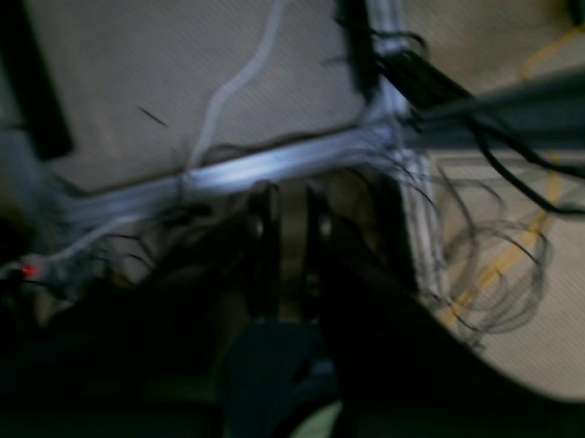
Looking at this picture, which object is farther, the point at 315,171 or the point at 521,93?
the point at 315,171

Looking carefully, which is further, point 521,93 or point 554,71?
point 554,71

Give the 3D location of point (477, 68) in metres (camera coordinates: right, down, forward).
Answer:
(0.404, -0.330, 0.736)

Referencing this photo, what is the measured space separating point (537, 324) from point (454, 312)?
218 mm

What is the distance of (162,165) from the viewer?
75.6 centimetres

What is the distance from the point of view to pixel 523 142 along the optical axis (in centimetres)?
31.1

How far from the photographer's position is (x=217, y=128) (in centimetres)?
73.6

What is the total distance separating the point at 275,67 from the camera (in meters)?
0.71

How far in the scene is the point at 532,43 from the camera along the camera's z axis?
2.361ft

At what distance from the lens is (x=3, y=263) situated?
70.8 centimetres

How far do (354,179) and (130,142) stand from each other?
52.2 cm

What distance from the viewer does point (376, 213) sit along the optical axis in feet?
2.57

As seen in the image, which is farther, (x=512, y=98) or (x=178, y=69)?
(x=178, y=69)

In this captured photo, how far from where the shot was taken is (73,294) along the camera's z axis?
78.8 cm

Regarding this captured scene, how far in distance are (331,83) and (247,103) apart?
185 millimetres

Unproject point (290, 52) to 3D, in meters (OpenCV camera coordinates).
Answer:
(-0.004, -0.351, 0.698)

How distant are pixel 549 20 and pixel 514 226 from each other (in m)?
0.45

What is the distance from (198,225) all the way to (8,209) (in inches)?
17.17

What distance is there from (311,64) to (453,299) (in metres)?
0.65

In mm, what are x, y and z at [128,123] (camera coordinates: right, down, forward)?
(-372, -215, 738)

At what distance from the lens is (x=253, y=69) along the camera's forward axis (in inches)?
27.86
